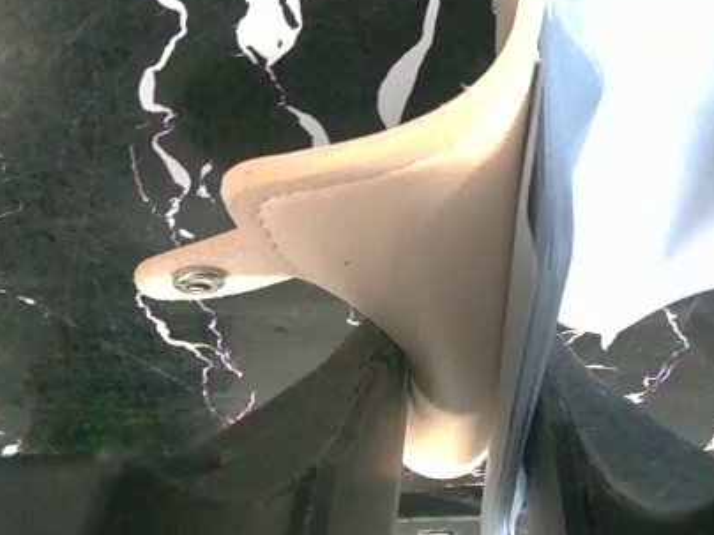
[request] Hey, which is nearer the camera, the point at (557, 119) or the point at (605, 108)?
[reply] the point at (557, 119)
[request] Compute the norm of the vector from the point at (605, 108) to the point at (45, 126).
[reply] 110 millimeters
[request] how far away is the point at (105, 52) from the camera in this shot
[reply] 147 millimeters
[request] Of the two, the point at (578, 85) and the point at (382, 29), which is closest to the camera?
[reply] the point at (578, 85)
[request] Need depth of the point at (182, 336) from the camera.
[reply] 209 millimeters
